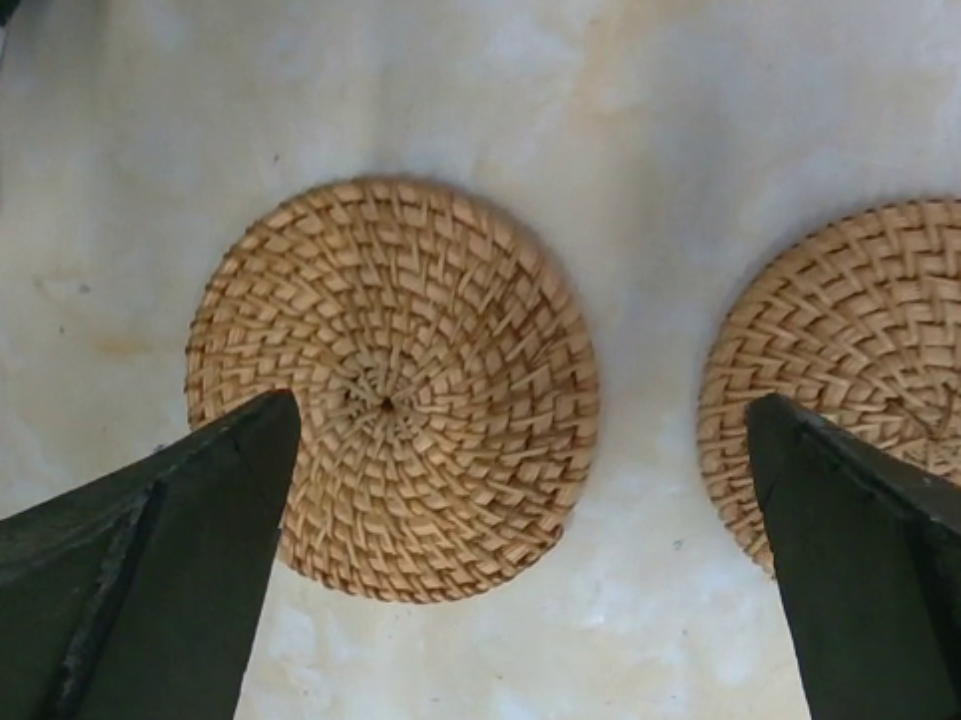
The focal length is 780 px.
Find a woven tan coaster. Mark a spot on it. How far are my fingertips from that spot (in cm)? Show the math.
Where the fingertips would meet: at (523, 415), depth ≈ 14.9 cm
Woven tan coaster: at (417, 322), depth ≈ 18.6 cm
Ahead = object depth - fingertip depth = 18.6 - 14.9 = 3.7 cm
Right of the fingertips ≈ -2.5 cm
Down from the fingertips ≈ -1.7 cm
Distance = √(ahead² + right² + down²) = √(3.7² + (-2.5)² + (-1.7)²) = 4.8 cm
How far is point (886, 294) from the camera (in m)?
0.163
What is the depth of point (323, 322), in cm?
18.9
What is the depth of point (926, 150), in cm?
16.2
